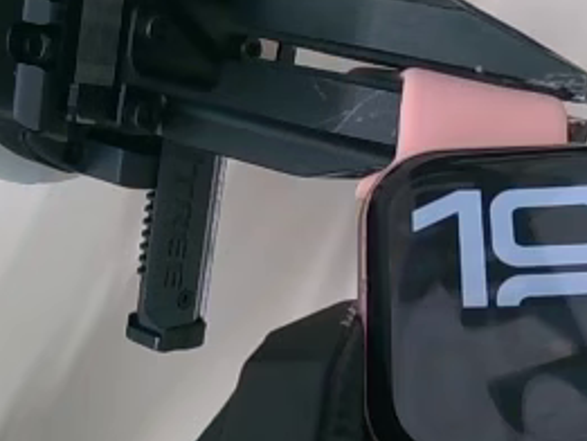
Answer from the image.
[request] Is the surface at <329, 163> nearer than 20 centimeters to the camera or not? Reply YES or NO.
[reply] YES
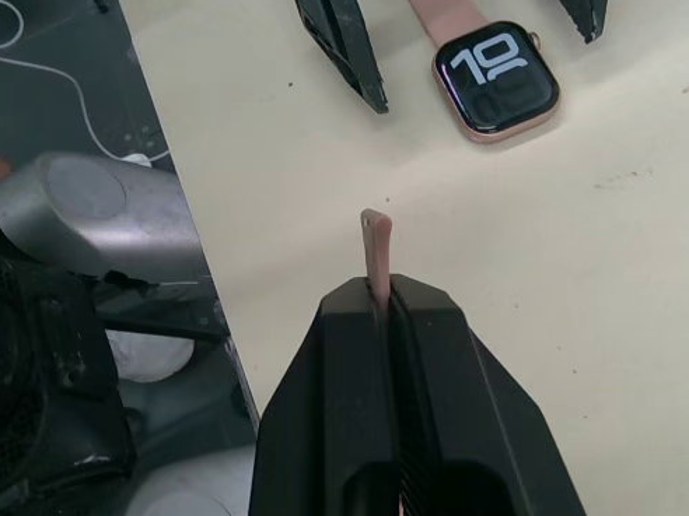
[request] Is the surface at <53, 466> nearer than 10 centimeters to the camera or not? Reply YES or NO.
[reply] NO
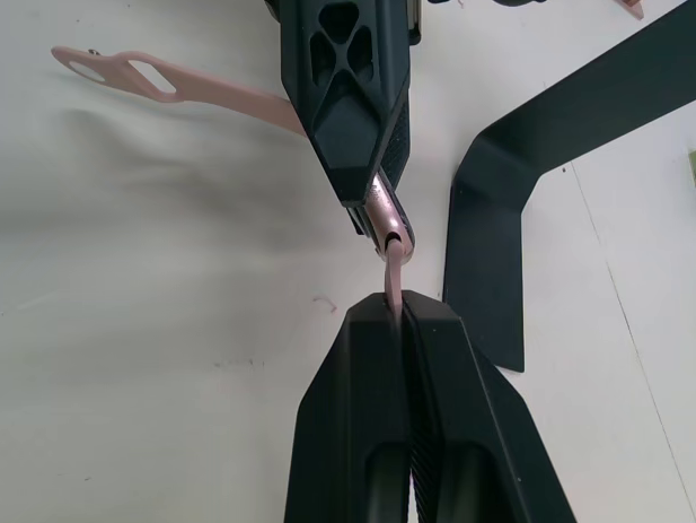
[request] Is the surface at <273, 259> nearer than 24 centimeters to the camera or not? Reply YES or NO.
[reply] YES
